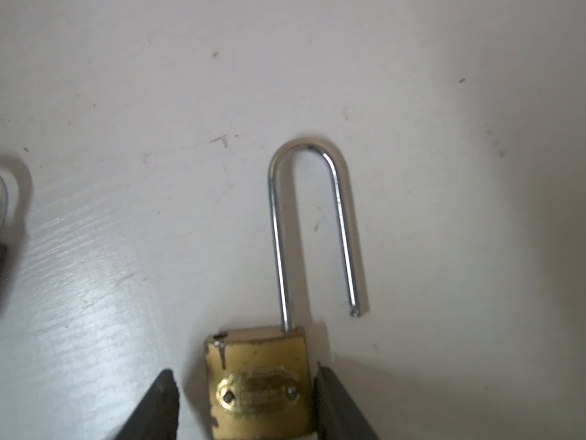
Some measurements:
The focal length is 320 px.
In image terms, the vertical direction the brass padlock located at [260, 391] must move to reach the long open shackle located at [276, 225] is up.
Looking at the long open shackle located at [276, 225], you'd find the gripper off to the left in this shot.
